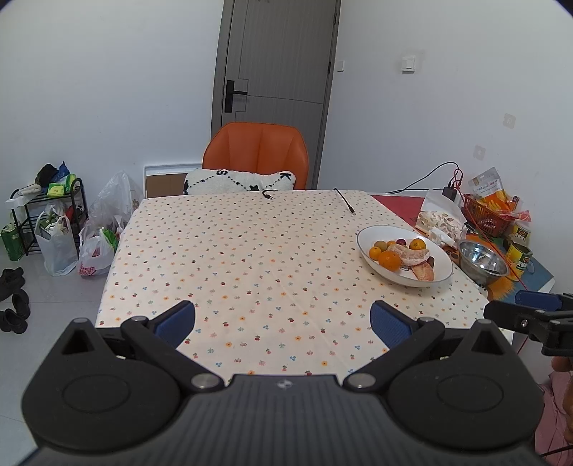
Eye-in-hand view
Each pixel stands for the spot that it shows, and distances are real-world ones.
(1) how far the point at (66, 276) from the point at (154, 157)
Solution: It's about 1.05 m.
(2) Checking: how far is the point at (306, 265) from my camera right now?
Solution: The camera is 0.48 m from the point at (306, 265).
(3) Compute the depth of the point at (178, 99) in camera coordinates.
Solution: Looks like 1.55 m.
(4) The point at (133, 148) or the point at (87, 293), farther from camera?
Solution: The point at (133, 148) is further.
(5) Which object, the point at (433, 324) or the point at (66, 276), has more distance to the camera?
Solution: It's the point at (66, 276).
(6) Estimate the distance from the camera to the point at (154, 157).
Solution: I'd say 1.69 m.
(7) What's the 3D distance the point at (87, 293) to the point at (133, 148)?
Solution: My estimate is 1.03 m.
